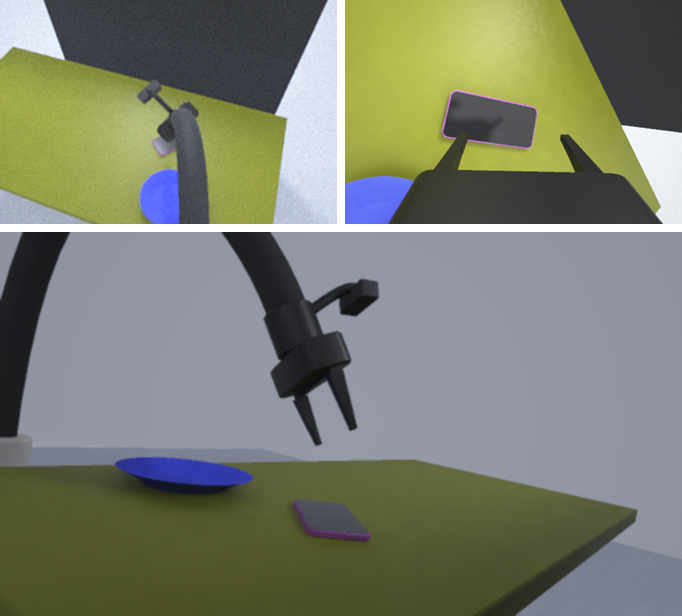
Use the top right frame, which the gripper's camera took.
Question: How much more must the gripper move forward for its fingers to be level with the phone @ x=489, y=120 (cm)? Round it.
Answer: roughly 8 cm

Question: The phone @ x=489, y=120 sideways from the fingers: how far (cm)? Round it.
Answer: left 3 cm

